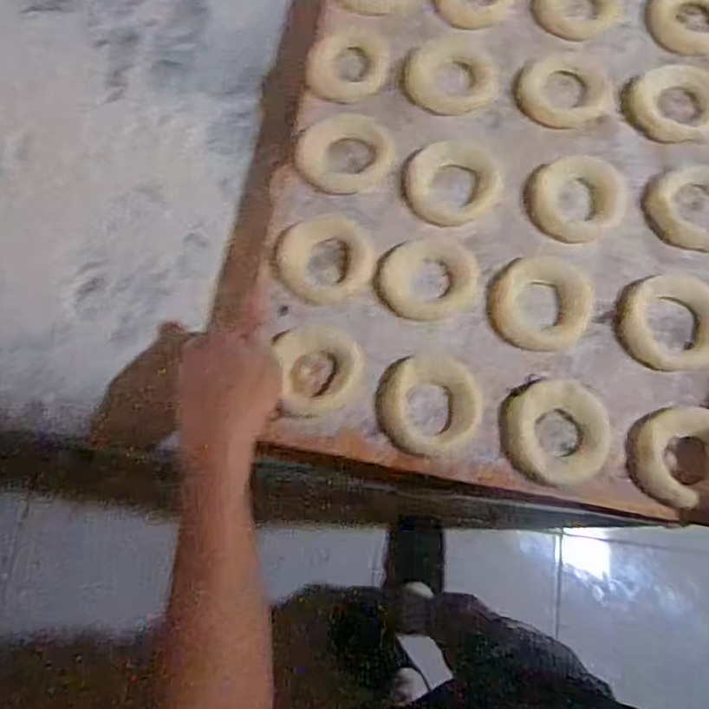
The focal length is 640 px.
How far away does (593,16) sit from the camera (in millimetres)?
621

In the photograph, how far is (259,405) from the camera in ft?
1.54

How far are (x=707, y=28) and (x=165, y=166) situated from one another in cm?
54.8

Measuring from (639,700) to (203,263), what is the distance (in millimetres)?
1383

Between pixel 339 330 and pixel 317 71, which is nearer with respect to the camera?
pixel 339 330

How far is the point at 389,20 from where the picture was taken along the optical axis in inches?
24.92

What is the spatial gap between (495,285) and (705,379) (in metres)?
0.18

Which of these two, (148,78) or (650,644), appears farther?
(650,644)

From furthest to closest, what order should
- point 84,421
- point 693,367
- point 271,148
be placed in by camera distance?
point 271,148 → point 84,421 → point 693,367

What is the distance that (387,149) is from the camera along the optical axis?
59.0cm

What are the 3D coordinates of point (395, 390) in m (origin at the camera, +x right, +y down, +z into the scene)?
(0.034, 0.029, 0.527)

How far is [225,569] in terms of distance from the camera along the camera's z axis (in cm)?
43.7

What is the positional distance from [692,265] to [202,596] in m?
0.47

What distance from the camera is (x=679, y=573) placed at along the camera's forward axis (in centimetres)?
146.6

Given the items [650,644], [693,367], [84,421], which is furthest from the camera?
[650,644]

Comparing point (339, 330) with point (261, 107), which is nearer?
point (339, 330)

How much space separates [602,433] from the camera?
50.7 centimetres

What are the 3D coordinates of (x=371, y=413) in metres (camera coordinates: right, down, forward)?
(0.014, 0.048, 0.528)

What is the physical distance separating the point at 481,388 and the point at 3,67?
0.63 metres

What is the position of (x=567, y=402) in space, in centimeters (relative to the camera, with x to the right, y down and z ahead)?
(17.0, 3.9, 51.5)

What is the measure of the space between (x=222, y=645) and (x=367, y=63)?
52.0cm

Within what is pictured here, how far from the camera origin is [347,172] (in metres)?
0.59

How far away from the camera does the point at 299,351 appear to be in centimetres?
54.0
